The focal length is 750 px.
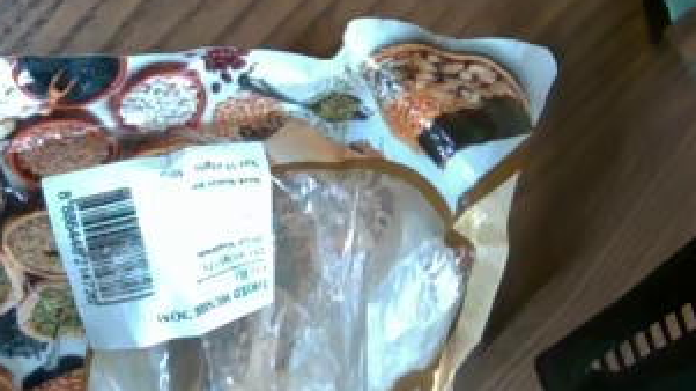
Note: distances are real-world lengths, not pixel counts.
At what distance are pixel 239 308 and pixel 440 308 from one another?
0.065 meters

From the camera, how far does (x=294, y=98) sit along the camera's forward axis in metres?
0.172

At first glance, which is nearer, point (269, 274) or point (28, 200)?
point (28, 200)

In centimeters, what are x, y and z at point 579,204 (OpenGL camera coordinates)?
(8.0, -0.3, -27.9)

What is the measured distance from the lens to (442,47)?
0.604ft

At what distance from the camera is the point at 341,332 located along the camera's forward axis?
0.611 feet

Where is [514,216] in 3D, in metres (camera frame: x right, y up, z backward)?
(0.054, -0.007, -0.260)

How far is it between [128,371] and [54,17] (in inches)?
3.21

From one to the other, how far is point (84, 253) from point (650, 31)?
227mm

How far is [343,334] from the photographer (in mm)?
186

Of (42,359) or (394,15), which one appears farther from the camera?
(394,15)

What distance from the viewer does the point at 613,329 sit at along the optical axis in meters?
0.237

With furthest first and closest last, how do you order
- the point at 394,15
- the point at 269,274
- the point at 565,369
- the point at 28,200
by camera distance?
the point at 565,369
the point at 394,15
the point at 269,274
the point at 28,200

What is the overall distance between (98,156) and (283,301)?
0.055 m

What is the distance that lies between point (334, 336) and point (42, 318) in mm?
70

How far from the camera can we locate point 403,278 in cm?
19.6

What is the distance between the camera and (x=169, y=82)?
0.158m

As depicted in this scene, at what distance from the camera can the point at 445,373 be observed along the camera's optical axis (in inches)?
9.13

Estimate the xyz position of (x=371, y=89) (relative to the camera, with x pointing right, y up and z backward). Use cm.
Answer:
(0.5, 2.6, -18.5)

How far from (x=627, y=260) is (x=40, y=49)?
0.227 meters

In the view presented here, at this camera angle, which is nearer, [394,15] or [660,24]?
[394,15]

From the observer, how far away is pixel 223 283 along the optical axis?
0.541 ft

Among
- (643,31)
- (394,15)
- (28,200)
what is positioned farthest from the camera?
(643,31)
